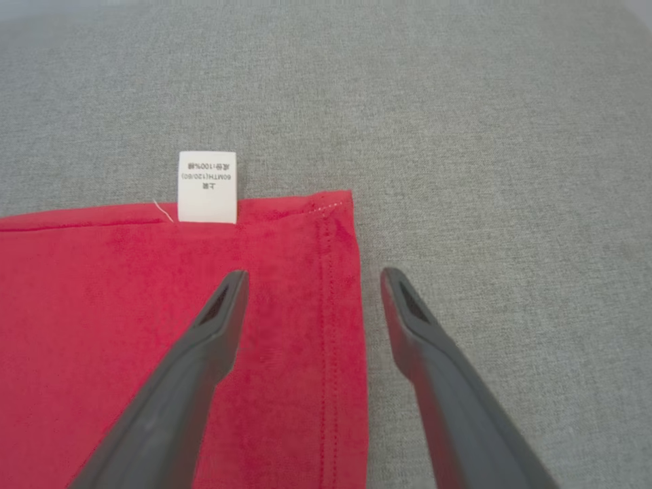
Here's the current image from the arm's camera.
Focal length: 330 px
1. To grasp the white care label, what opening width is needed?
approximately 2.7 centimetres
